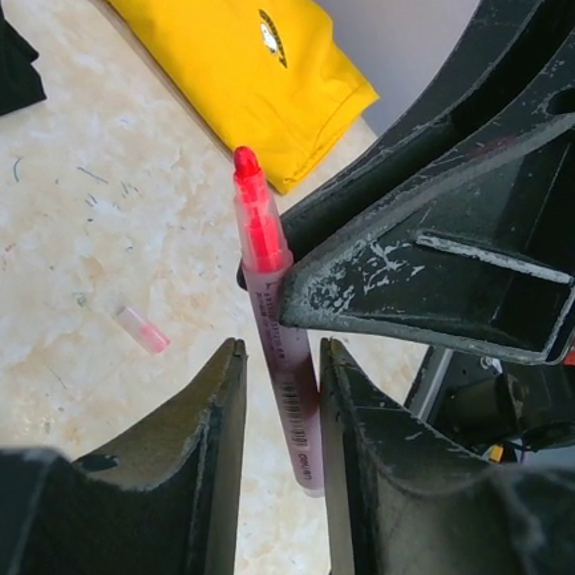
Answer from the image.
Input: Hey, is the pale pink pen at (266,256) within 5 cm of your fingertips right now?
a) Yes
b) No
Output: a) Yes
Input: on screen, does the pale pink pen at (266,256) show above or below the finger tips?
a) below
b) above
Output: b) above
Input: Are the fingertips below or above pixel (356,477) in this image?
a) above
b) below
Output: a) above
